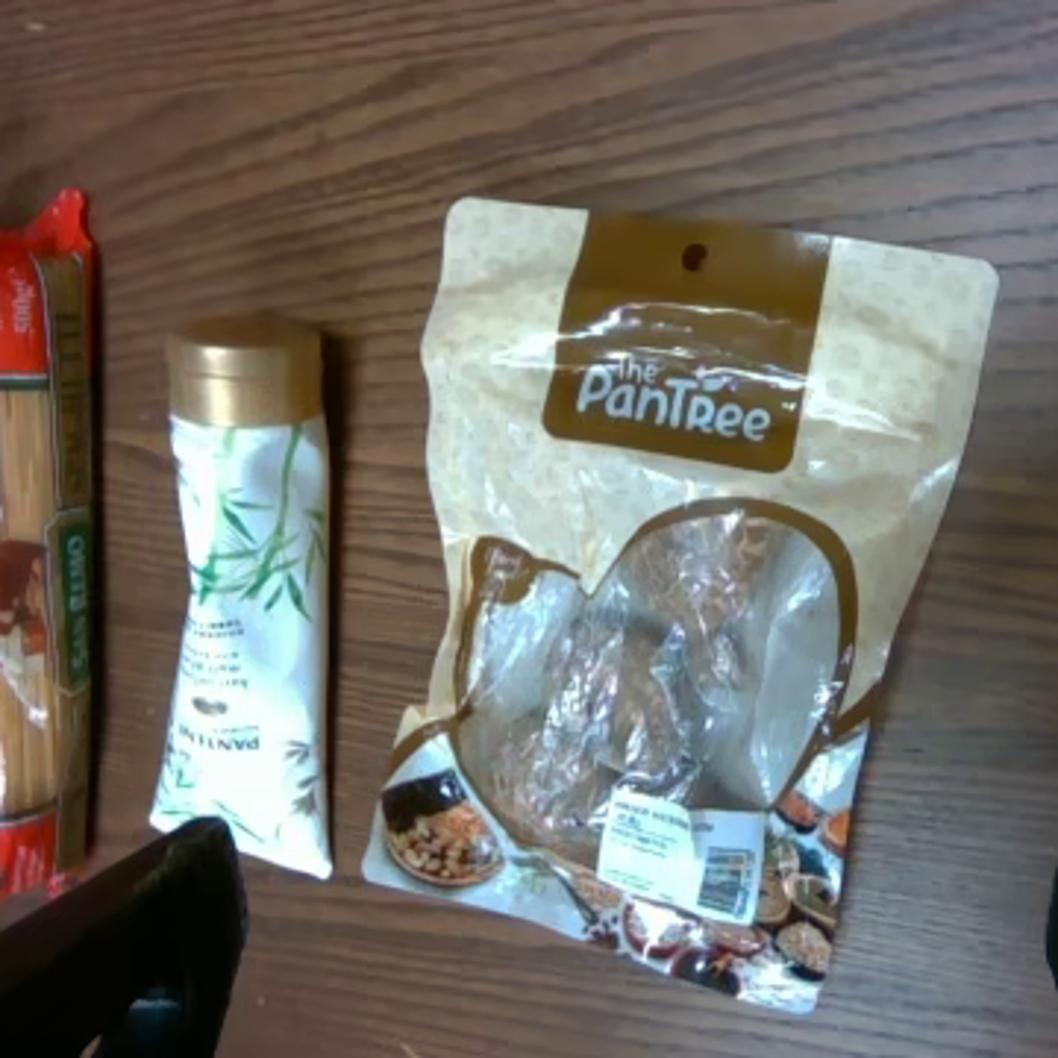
Input: Moving leftward in the image from the gold cap seen at (242, 357), is the gripper heading toward or away from the brown PanTree pouch?
Output: Away from
Input: In standard pixel coordinates, does the brown PanTree pouch have a larger x-coordinate than the gold cap seen at (242, 357)?
Output: Yes
